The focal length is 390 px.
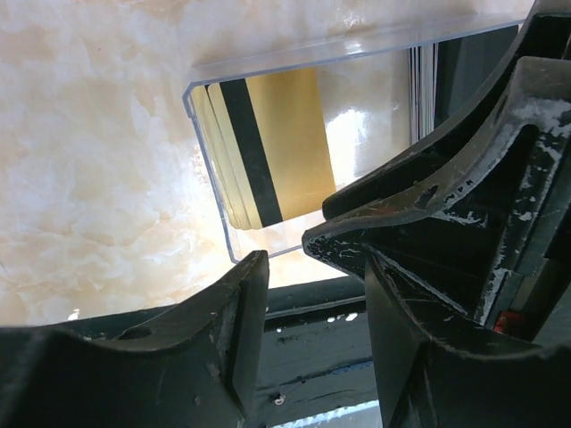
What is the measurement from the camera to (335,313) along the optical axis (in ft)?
1.06

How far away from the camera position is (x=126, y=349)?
0.147ft

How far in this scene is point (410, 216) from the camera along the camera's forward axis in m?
0.12

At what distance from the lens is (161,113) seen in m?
0.22

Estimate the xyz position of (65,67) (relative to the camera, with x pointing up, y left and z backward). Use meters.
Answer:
(0.074, 0.110, -0.201)

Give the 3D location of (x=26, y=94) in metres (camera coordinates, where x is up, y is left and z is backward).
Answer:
(0.061, 0.130, -0.203)

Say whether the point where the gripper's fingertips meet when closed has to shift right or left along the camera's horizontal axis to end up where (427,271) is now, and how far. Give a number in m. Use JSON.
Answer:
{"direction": "right", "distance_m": 0.039}

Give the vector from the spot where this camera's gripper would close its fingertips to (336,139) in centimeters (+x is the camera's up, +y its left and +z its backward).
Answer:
(6.9, -2.3, -10.4)

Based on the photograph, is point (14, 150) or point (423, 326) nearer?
point (423, 326)

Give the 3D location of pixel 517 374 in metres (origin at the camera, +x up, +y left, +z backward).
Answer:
(-0.017, -0.025, -0.039)

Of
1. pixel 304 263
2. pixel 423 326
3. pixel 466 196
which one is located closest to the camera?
pixel 423 326

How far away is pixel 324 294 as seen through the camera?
31.5cm

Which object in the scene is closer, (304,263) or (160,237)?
(160,237)

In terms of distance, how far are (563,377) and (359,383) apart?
363mm

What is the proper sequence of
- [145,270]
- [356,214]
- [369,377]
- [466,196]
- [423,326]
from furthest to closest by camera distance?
1. [369,377]
2. [145,270]
3. [356,214]
4. [466,196]
5. [423,326]

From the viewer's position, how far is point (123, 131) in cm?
22.1

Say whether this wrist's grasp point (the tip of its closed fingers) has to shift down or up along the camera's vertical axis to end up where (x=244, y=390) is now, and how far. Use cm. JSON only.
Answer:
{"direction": "down", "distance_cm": 2.7}

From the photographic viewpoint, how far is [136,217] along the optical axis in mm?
245

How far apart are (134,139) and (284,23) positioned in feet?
0.35

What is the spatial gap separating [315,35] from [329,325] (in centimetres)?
22.5

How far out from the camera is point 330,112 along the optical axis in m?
0.24

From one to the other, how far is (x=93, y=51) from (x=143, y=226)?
0.10 m

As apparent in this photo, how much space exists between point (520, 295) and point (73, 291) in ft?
0.83

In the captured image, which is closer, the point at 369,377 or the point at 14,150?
the point at 14,150

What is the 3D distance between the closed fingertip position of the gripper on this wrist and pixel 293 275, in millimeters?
149

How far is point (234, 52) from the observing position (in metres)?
0.22

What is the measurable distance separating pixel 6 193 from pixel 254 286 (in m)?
0.18
